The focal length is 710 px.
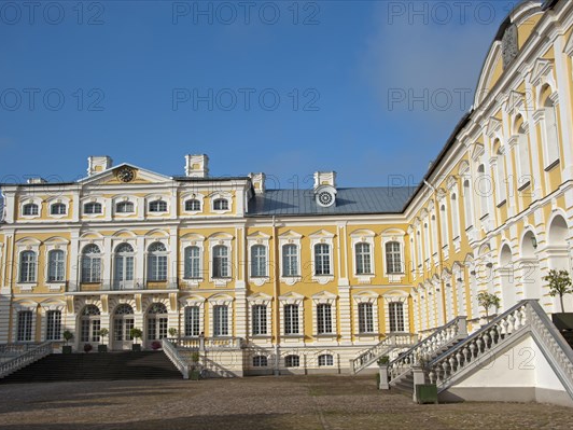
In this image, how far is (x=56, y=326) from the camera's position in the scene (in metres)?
39.5

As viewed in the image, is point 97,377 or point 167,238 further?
point 167,238

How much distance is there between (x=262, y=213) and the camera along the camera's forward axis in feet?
133

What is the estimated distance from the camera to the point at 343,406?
16.5 metres

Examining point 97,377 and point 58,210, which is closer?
point 97,377

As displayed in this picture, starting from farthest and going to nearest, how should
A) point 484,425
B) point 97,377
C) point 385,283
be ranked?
point 385,283 → point 97,377 → point 484,425

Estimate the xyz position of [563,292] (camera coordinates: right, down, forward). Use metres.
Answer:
(6.28, 1.76, 16.22)

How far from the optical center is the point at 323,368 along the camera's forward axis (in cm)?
3850

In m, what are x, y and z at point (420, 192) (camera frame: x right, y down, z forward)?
(6.46, -1.09, 34.46)

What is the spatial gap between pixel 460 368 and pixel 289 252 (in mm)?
23521

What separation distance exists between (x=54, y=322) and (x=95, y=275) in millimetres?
3421

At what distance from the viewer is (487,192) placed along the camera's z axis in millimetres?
23598

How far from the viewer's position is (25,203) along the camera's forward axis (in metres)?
40.7

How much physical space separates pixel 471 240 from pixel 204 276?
1825 centimetres

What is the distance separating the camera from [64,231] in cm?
4035

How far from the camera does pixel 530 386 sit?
16507 millimetres

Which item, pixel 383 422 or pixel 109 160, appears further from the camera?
pixel 109 160

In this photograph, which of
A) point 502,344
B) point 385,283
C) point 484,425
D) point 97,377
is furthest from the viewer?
point 385,283

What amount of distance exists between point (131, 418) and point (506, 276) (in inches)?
492

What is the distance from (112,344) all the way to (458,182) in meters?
21.5

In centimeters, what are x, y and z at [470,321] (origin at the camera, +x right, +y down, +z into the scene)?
(638, 370, 2484)

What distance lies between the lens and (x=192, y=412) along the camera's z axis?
51.8 ft

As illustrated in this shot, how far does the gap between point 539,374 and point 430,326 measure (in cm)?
1751
